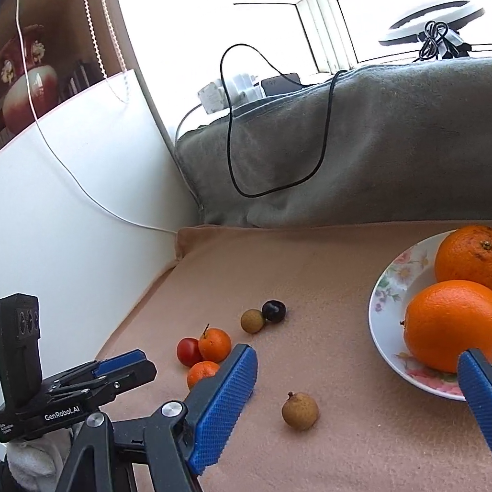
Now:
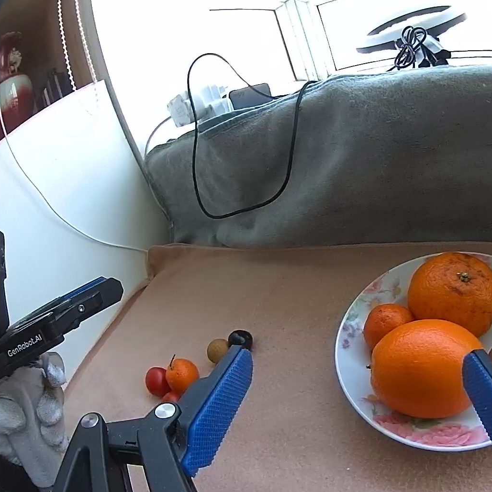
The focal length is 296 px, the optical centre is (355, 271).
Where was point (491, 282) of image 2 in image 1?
out of view
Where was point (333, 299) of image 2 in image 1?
[364, 272]
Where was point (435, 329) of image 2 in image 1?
[463, 287]
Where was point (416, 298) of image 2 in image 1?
[442, 264]
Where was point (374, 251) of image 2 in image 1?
[402, 228]
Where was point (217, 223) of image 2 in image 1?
[249, 204]
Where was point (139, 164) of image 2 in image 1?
[169, 149]
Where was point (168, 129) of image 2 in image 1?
[199, 116]
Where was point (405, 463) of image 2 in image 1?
[434, 418]
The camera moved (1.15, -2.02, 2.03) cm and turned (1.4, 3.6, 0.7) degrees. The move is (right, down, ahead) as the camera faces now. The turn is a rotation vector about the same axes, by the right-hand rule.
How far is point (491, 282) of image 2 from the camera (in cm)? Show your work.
In image 1: out of view, so can't triangulate
Estimated depth ≈ 20.2 cm
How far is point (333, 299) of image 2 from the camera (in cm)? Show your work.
In image 1: (364, 272)
Lens distortion: small
With the camera's turn undone = (364, 272) rotated by (-1.4, -3.6, -0.7) degrees = (345, 279)
Parallax in y = 279 - 299 = -20 px
Pixels from centre = 279 - 271 = 8 px
Depth = (focal length × move down - pixels from centre × move ahead) / parallax = (296 × (-2.02) - 8 × 2.03) / (-20) = (-597.92 - 16.24) / (-20) = -614.16 / (-20) = 30.7 cm
